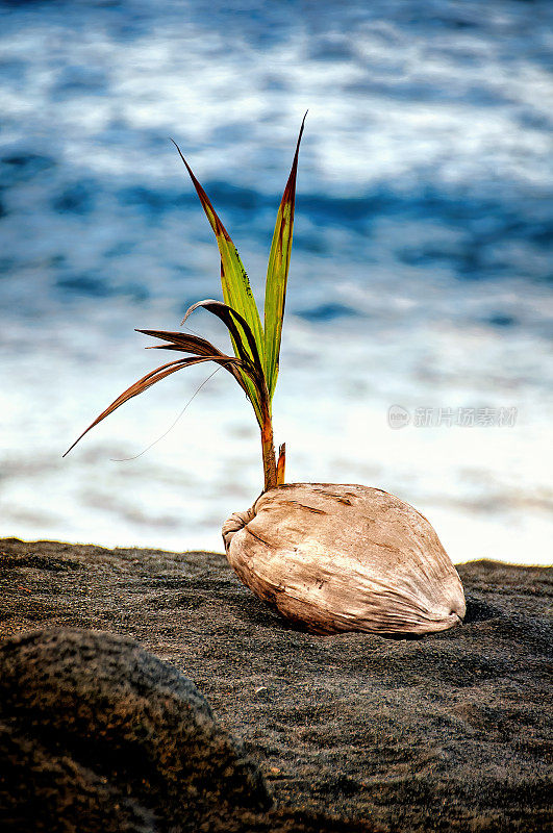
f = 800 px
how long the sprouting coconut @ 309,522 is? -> Approximately 0.497m.
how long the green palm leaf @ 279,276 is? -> Approximately 0.317m.
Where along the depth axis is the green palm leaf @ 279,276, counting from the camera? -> Around 0.890m.
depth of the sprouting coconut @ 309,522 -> Its depth is about 0.778m.
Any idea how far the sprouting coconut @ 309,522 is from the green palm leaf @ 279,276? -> Around 0.283m, point to point.
